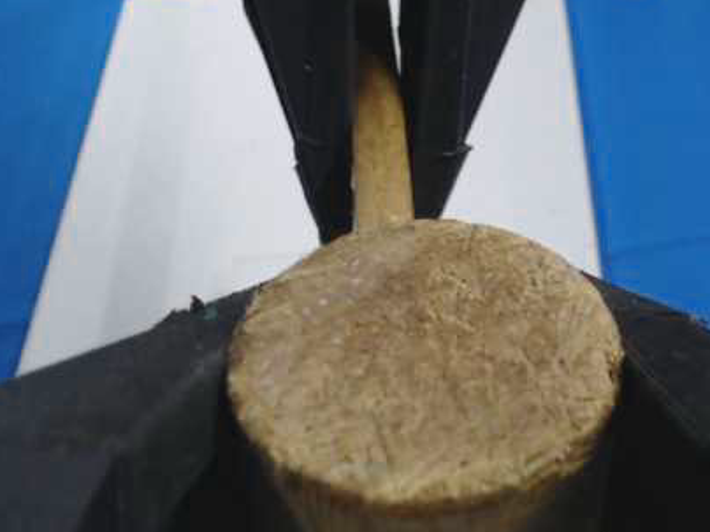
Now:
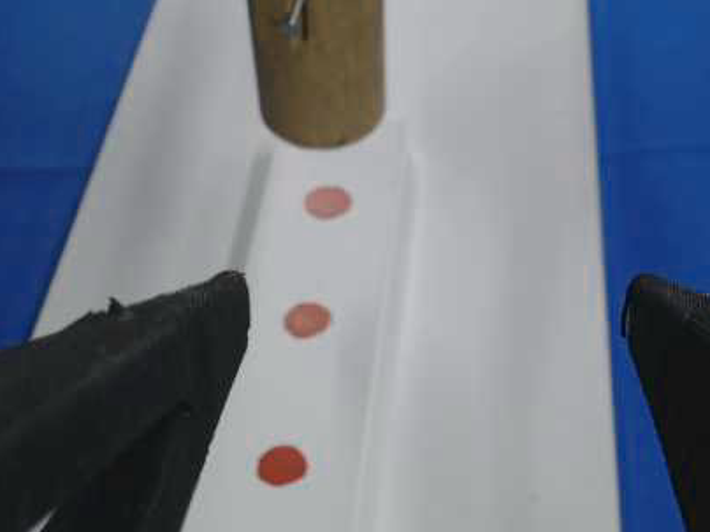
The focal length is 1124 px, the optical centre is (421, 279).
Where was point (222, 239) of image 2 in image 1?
hidden
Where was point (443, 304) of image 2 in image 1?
hidden
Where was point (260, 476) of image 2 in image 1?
out of view
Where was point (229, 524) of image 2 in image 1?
out of view
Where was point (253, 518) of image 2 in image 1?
out of view
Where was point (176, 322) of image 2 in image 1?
on the gripper
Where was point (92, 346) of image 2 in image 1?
on the gripper
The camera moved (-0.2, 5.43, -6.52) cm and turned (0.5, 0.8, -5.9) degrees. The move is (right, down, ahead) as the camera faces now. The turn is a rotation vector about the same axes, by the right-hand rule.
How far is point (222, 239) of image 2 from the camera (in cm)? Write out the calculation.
Same point in image 1: hidden, so can't triangulate
Estimated depth ~ 47.5 cm
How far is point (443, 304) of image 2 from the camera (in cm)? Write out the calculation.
Same point in image 1: hidden, so can't triangulate
Estimated depth ~ 44.3 cm
